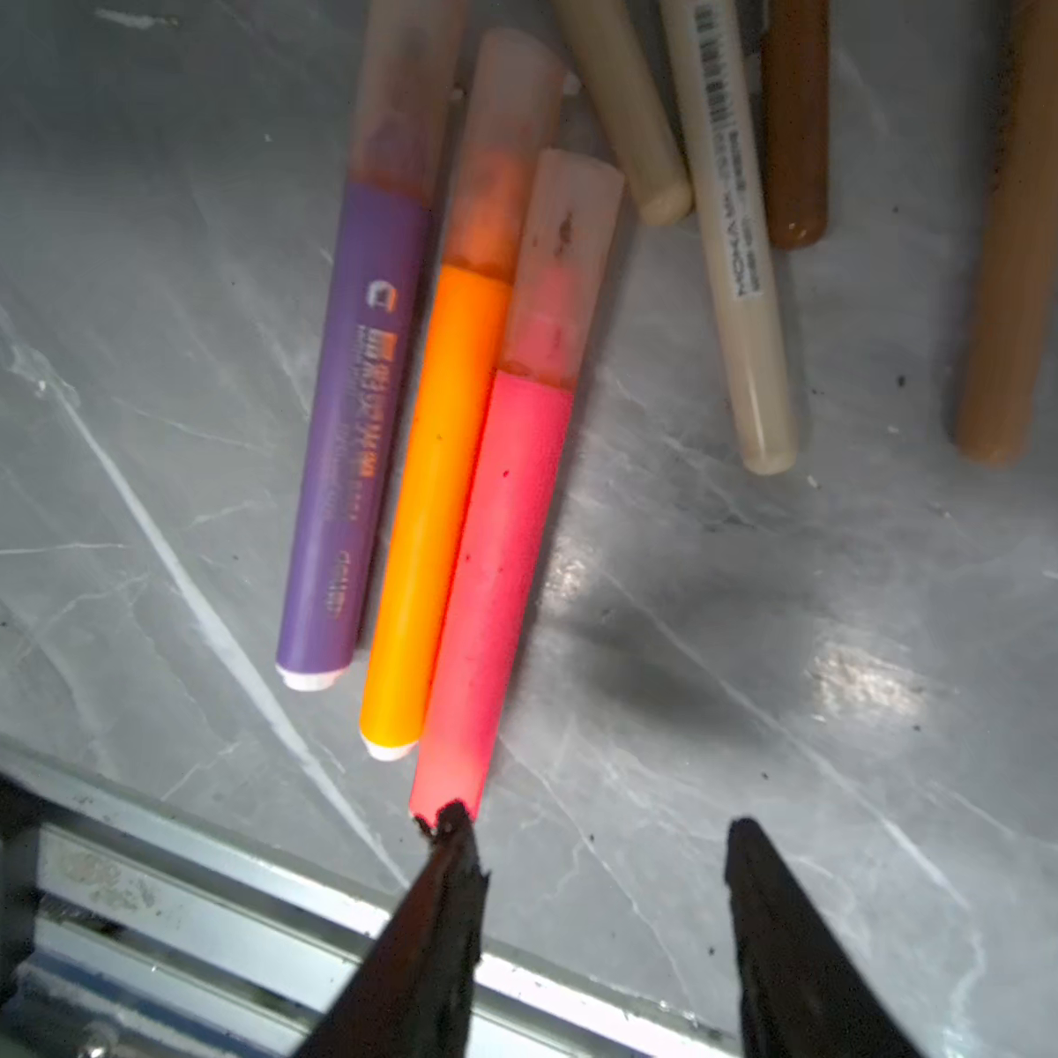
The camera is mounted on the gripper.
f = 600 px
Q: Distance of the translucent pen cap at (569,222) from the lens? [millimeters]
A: 102 millimeters
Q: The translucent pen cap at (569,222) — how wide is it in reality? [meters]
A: 0.015 meters
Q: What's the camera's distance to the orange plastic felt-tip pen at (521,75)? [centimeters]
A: 10.4 centimeters
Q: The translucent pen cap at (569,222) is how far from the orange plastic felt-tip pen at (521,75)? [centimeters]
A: 2.6 centimeters
